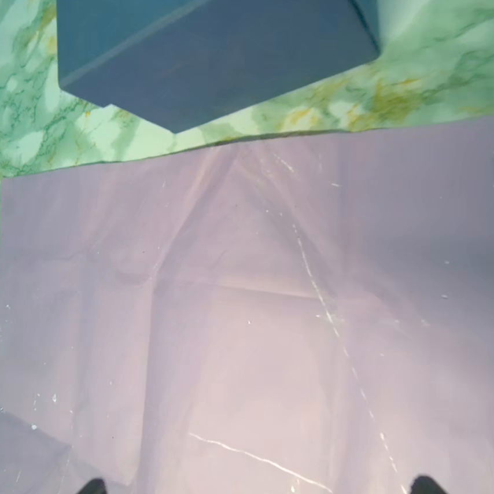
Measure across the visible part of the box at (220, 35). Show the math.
True span ≈ 14.1 cm
Edges: (58, 35), (376, 35)
Span in pixels = 376 - 58 = 318 px
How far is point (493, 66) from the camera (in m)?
0.150
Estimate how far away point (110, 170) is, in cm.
27.2
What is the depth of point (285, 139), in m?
0.198
